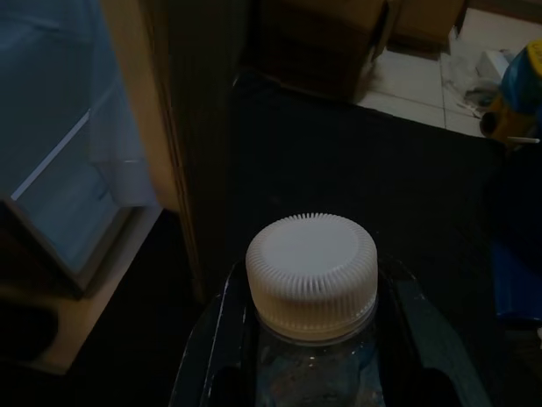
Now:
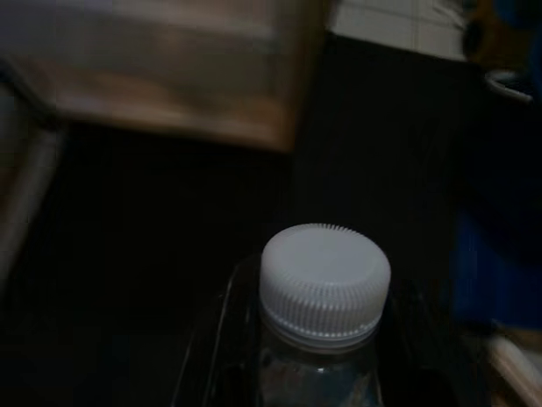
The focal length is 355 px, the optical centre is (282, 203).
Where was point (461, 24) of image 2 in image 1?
[479, 115]
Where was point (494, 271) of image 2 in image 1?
[529, 283]
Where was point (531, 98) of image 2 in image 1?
[539, 140]
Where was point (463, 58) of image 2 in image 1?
[482, 135]
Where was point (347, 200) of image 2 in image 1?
[404, 220]
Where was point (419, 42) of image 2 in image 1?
[449, 124]
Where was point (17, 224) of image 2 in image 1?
[158, 211]
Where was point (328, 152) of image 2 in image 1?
[387, 186]
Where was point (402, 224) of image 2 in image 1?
[449, 241]
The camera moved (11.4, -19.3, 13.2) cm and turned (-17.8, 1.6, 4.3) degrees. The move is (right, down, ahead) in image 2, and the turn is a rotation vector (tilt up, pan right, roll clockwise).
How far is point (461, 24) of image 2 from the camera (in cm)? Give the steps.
Match in image 1: (479, 115)
Lens distortion: small
With the camera's turn undone = (479, 115) rotated by (17.8, -1.6, -4.3) degrees = (481, -31)
Parallax in y = -31 − 24 = -55 px
Pixels from centre = -31 − 203 = -234 px
Depth = (focal length × move down − pixels from centre × move ahead) ÷ parallax = (355 × (-19.3) − (-234) × 13.2) ÷ (-55) = (-6851.5 − (-3088.8)) ÷ (-55) = -3762.7 ÷ (-55) = 68.4 cm
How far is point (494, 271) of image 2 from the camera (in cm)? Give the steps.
Match in image 1: (529, 283)
Lens distortion: small
With the camera's turn undone = (529, 283) rotated by (17.8, -1.6, -4.3) degrees = (513, 153)
Parallax in y = 153 − 271 = -118 px
Pixels from centre = 153 − 203 = -50 px
Depth = (focal length × move down − pixels from centre × move ahead) ÷ parallax = (355 × (-19.3) − (-50) × 13.2) ÷ (-118) = (-6851.5 − (-660)) ÷ (-118) = -6191.5 ÷ (-118) = 52.5 cm
